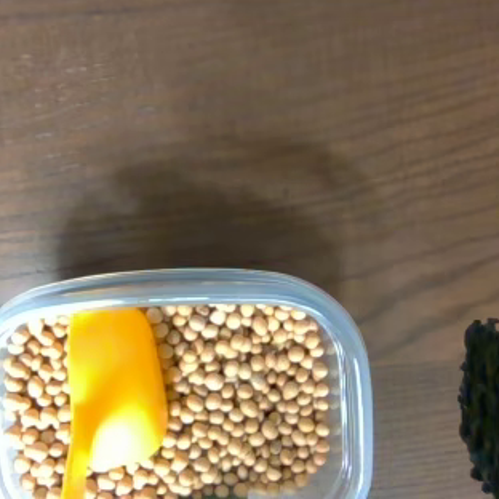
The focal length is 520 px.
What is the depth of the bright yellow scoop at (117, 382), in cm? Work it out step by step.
Actual span ≈ 5.9 cm
Endpoints: (114, 468), (120, 310)
Span in pixels = √((120 - 114)² + (468 - 310)²) = 158 px
Distance = focal length · actual span / span in pixels = 520 · 5.9 / 158 = 19.4 cm
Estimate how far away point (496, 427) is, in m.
0.079
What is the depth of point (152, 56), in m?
0.256
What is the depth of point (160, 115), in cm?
25.9
